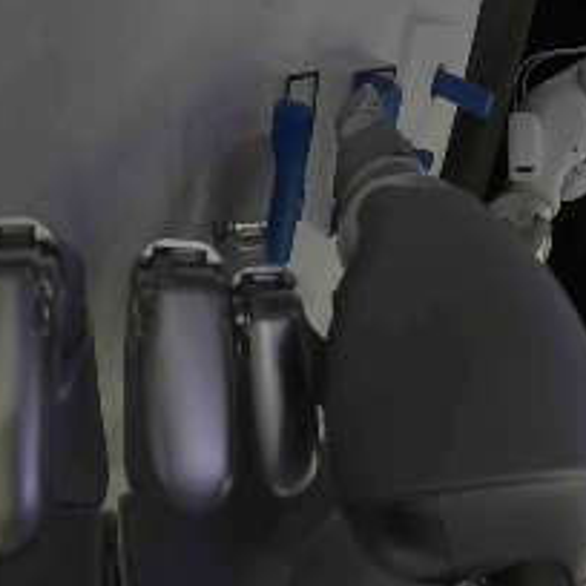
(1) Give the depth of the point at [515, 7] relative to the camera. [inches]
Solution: The point at [515, 7] sits about 14.8 inches away.
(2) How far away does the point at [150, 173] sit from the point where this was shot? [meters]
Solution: The camera is 0.117 meters from the point at [150, 173].
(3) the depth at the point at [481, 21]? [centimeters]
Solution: The camera is 29.6 centimeters from the point at [481, 21].
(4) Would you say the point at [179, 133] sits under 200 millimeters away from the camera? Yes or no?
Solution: yes
